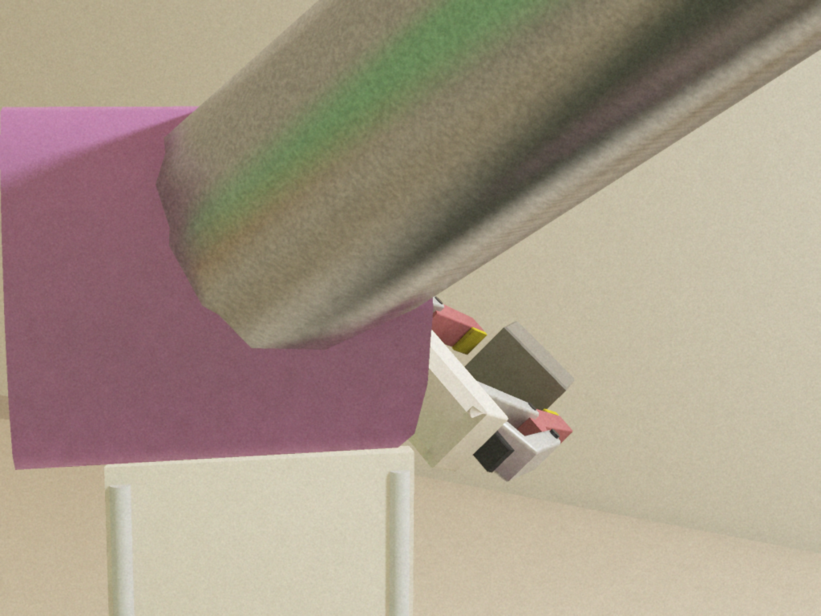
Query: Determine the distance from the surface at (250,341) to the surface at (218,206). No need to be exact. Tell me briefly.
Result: I get 0.04 meters.
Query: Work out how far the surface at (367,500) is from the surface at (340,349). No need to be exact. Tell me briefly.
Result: Approximately 1.68 meters.
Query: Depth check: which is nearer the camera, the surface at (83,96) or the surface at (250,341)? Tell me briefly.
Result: The surface at (250,341) is closer to the camera.
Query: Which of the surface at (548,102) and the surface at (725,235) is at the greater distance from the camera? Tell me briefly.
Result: The surface at (725,235) is farther.
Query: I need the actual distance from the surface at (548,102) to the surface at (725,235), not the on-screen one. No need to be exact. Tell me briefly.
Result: The distance is about 3.99 meters.
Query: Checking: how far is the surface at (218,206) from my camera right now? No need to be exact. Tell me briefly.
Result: 0.37 meters from the camera.
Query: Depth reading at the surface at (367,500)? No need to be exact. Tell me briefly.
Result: Estimated at 2.07 meters.
